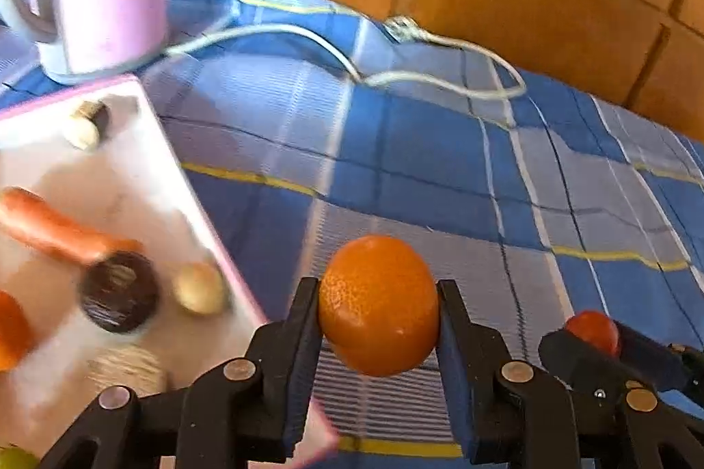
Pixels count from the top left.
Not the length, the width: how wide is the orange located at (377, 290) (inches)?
1.2
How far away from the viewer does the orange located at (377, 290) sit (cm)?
10.1
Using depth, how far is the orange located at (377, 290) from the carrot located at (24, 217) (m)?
0.205
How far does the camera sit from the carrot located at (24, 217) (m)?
0.170
